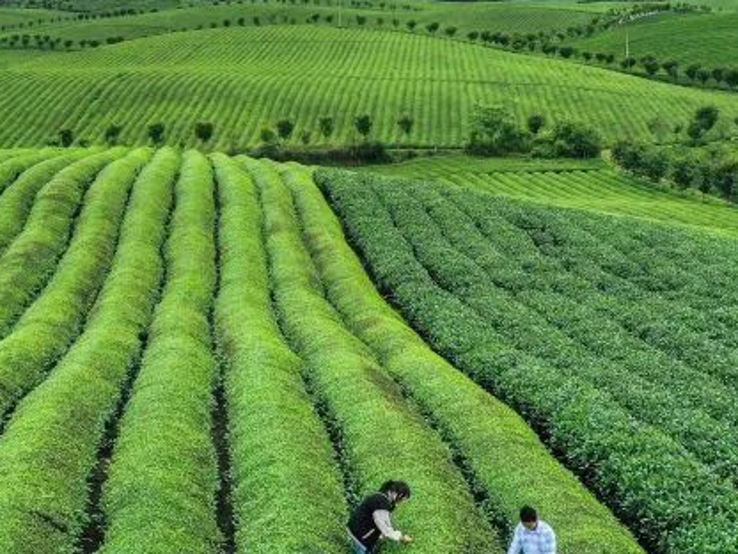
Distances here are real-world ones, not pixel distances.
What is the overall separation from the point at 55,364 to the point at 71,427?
26.2ft

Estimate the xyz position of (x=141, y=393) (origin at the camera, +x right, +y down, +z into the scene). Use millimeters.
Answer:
(-7361, 3779, 30740)

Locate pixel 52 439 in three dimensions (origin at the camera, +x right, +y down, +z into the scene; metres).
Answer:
(-8.74, 4.53, 25.90)

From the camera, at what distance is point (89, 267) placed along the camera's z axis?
48857mm

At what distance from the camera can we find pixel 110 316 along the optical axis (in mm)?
39637

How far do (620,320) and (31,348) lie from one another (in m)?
24.5

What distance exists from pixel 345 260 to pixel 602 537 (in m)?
30.7

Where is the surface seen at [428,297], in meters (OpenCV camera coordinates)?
(2.55, 0.96, 46.34)

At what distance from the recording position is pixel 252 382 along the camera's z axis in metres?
31.4

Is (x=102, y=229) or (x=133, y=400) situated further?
(x=102, y=229)

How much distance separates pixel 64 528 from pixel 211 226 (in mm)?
38166

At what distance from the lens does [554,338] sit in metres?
39.6

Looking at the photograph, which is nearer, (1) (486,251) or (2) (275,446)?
(2) (275,446)

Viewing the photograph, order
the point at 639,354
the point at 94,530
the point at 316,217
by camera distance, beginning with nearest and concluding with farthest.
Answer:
the point at 94,530 < the point at 639,354 < the point at 316,217

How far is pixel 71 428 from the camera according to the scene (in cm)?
2725

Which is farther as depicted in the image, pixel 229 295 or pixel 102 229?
pixel 102 229

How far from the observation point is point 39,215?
187 ft

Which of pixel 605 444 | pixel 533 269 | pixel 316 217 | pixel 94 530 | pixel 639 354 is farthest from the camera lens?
pixel 316 217

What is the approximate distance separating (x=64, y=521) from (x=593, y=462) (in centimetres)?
1454

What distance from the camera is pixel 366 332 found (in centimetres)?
4083

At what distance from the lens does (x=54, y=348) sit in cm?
3610

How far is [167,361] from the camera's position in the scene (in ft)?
110

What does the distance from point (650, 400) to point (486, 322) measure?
424 inches
